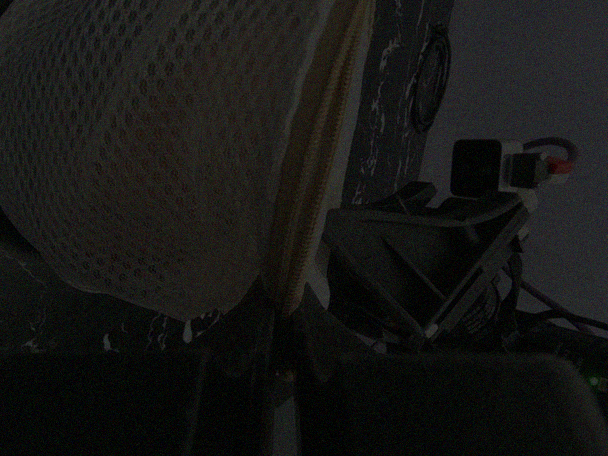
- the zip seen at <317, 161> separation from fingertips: 2.6 inches
